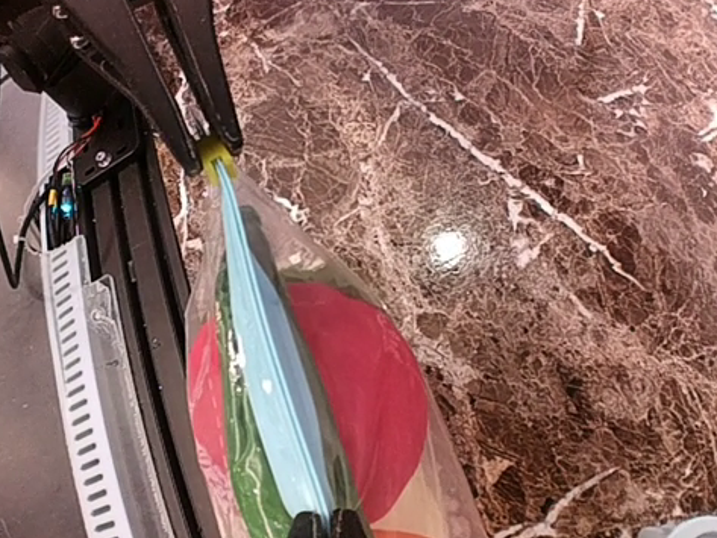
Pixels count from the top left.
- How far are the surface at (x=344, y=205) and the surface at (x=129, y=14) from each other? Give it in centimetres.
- 22.3 cm
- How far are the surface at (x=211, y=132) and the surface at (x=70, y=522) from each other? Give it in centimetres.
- 29.4 cm
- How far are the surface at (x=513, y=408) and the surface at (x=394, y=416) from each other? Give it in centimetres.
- 14.9 cm
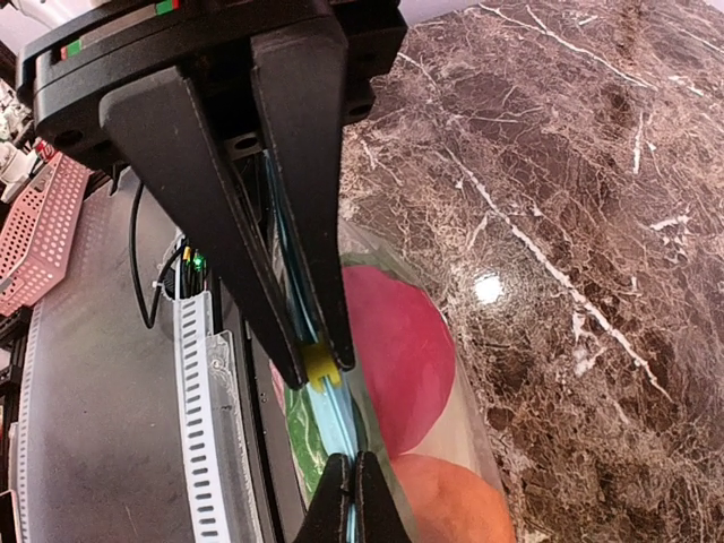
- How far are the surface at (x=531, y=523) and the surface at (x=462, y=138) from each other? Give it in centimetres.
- 31.9 cm
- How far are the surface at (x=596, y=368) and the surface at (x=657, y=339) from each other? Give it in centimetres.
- 5.1 cm
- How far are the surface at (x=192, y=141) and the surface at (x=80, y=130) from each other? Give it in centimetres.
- 3.2 cm
